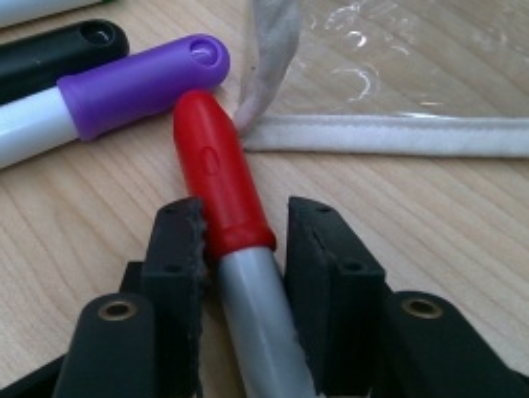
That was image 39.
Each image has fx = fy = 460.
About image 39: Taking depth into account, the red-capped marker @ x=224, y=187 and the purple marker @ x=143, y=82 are 48mm apart.
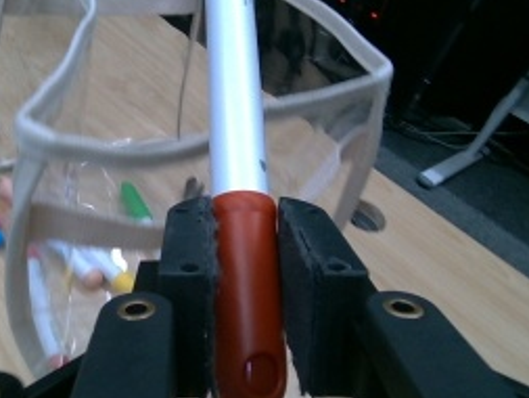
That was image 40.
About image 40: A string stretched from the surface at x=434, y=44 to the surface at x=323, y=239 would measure 1969mm.
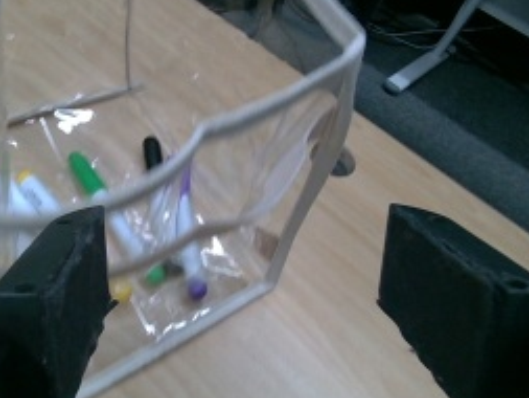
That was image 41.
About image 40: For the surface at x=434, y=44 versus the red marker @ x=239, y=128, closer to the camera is the red marker @ x=239, y=128.
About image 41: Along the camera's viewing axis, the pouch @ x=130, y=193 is 131mm out.
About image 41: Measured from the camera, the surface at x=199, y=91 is 473mm away.
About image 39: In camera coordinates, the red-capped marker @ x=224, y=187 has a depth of 91mm.
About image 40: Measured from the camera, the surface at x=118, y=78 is 555mm away.
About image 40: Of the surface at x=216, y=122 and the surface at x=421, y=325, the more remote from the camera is the surface at x=216, y=122.
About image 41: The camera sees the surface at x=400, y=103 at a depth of 1703mm.
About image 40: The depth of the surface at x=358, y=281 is 73mm.
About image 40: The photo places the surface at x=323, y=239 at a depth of 84mm.
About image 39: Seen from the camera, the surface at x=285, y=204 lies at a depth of 123mm.
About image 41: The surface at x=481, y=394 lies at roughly 74mm from the camera.
